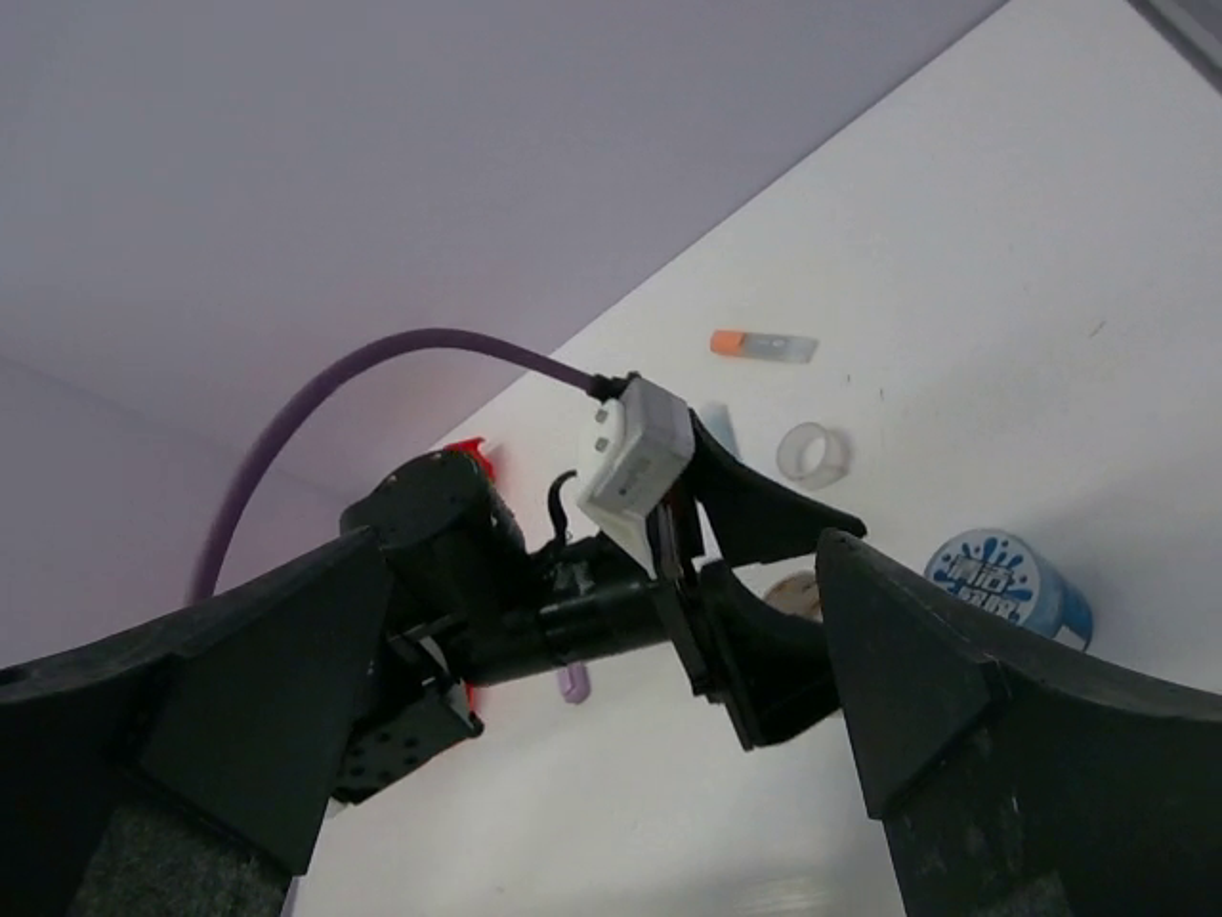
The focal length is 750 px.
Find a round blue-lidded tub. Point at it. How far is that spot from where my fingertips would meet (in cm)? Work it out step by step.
Where the fingertips would meet: pixel (598, 549), depth ≈ 14.9 cm
Round blue-lidded tub: pixel (990, 568), depth ≈ 38.5 cm
Forward = object depth - fingertip depth = 38.5 - 14.9 = 23.6 cm
Right of the fingertips ≈ 19.3 cm
Down from the fingertips ≈ 4.0 cm
Total distance = √(forward² + right² + down²) = √(23.6² + 19.3² + 4.0²) = 30.7 cm
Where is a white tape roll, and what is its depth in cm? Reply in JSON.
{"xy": [812, 457], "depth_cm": 58.1}
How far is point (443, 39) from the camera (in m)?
0.67
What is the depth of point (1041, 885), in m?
0.07
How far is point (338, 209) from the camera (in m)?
0.80
